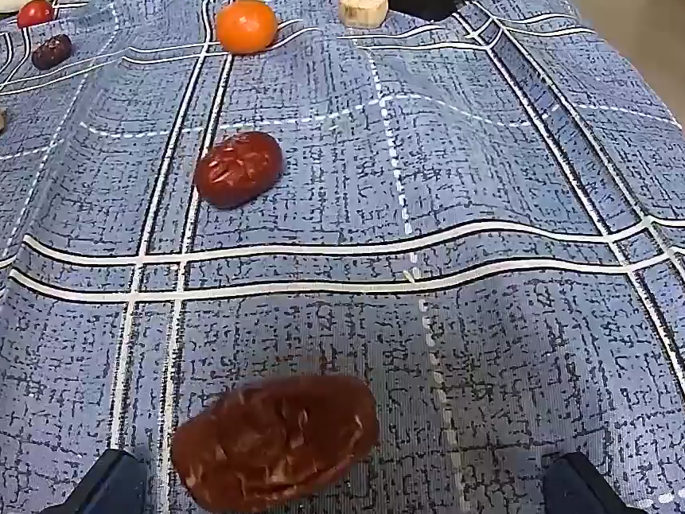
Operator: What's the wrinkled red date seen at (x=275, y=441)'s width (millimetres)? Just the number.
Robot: 26
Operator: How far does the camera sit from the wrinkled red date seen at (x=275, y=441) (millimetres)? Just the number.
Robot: 94
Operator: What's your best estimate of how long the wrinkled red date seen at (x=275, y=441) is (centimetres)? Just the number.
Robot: 4.4
